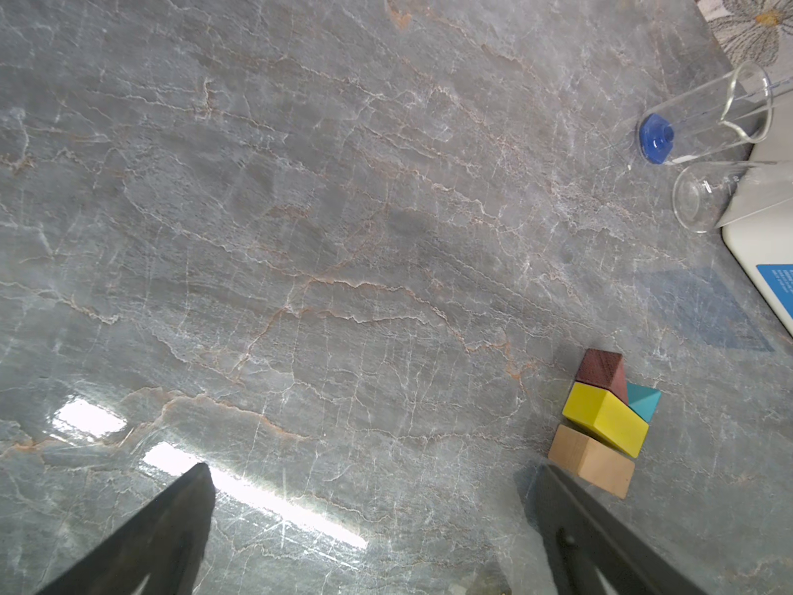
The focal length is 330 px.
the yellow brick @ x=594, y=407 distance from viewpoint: 26.1 cm.
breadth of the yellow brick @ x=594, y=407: 3.1 cm.
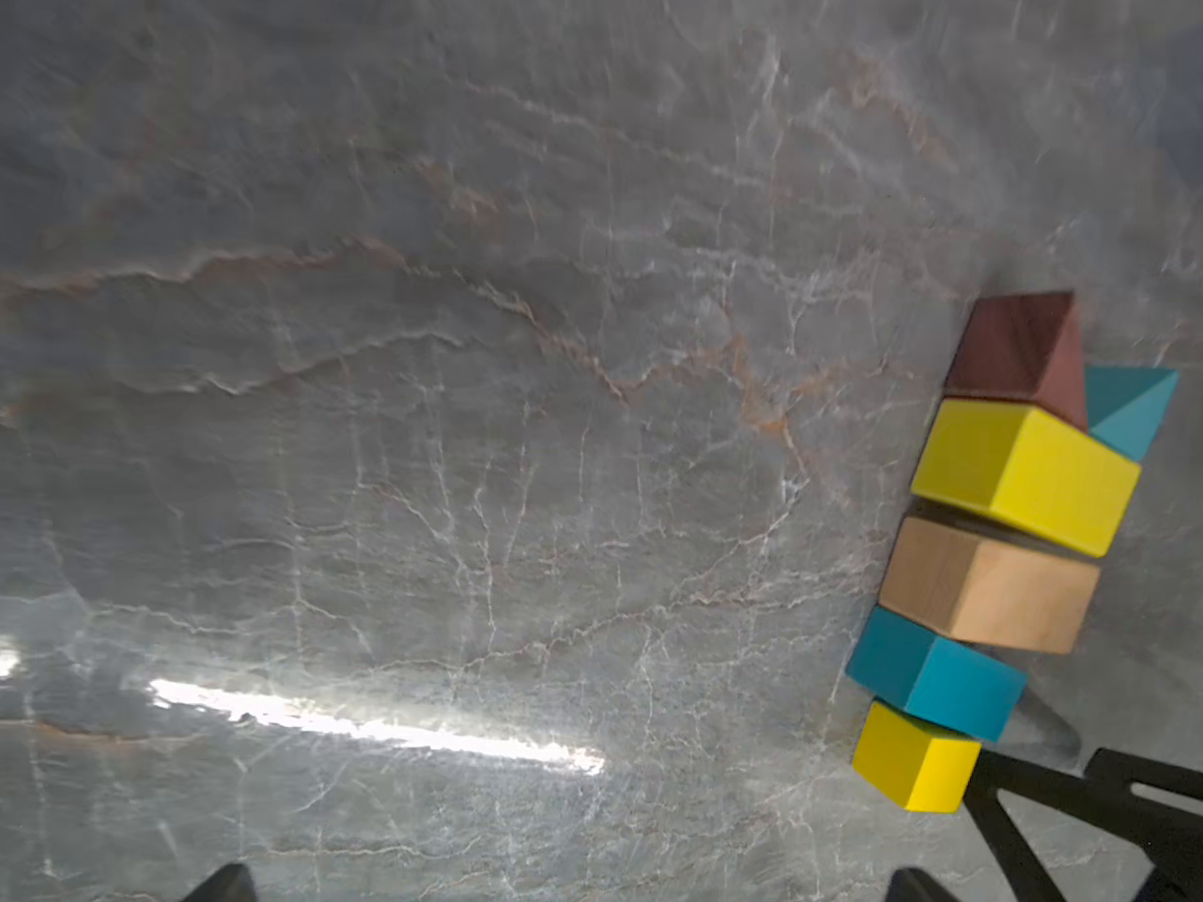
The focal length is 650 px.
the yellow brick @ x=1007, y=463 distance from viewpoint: 18.4 cm.
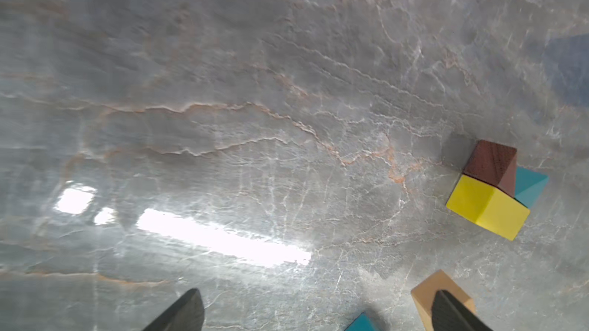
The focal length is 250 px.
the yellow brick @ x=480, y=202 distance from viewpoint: 19.0 cm.
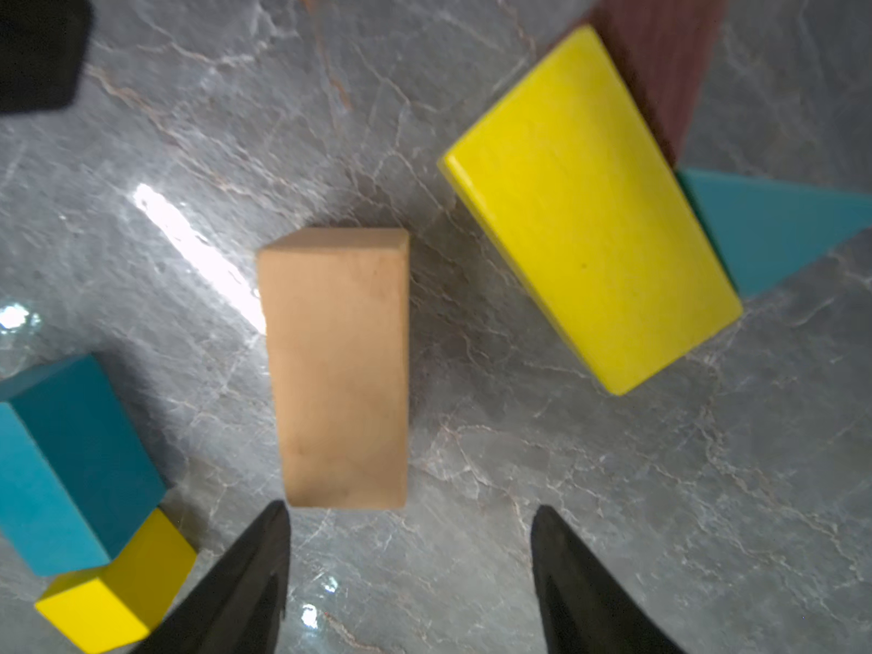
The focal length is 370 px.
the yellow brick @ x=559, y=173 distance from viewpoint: 6.4 cm.
